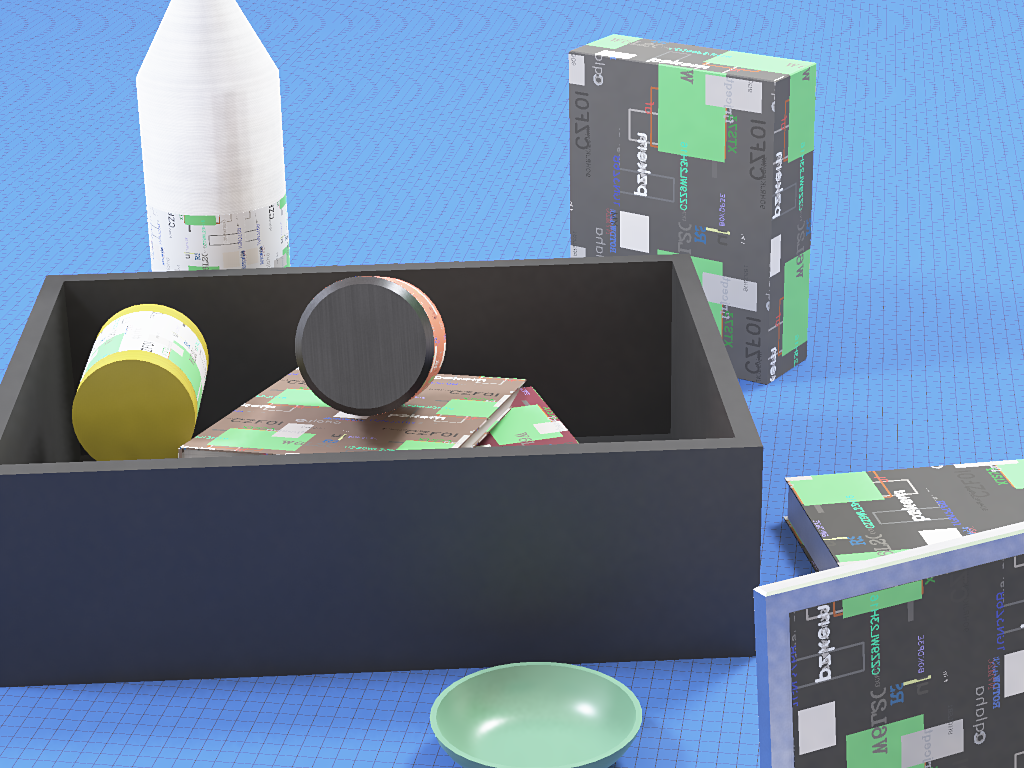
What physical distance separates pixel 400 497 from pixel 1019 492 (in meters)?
0.385

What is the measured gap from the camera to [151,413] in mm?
1202

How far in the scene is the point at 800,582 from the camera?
770 mm

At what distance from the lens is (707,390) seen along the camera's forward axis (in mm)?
1248

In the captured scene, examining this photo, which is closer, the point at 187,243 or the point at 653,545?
the point at 653,545

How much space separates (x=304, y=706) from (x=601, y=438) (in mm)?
363

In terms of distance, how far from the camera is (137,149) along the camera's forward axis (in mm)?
2079

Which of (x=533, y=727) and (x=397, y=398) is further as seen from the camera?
(x=397, y=398)

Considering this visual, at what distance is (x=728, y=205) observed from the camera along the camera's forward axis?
1492mm

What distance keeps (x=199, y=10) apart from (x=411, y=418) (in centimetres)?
29.5

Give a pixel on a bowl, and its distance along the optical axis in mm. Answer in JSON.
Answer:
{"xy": [536, 717], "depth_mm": 1114}

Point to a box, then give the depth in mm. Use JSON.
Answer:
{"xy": [701, 180], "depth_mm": 1498}

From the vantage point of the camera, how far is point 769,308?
4.922 ft

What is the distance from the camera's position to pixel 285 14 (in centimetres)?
258.3

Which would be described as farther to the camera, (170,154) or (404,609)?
(170,154)

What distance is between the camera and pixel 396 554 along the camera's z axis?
114.4cm

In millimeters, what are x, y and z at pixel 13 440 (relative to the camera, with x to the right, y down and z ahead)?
(-264, 30, 1194)

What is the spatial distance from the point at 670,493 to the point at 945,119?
1.082 meters

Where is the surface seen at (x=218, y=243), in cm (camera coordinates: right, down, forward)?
(-18.1, -8.7, 139.2)
